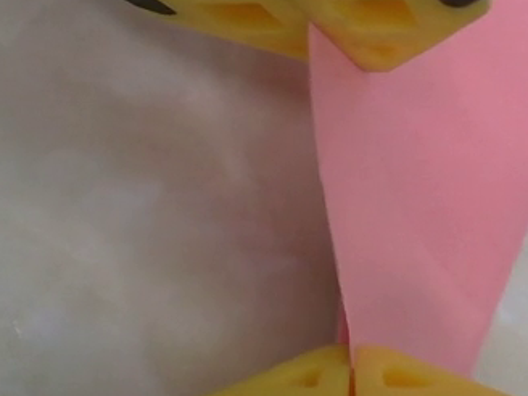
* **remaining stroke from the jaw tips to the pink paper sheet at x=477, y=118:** 75 mm
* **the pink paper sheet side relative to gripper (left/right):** right
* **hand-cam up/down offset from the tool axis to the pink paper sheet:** 8 mm up
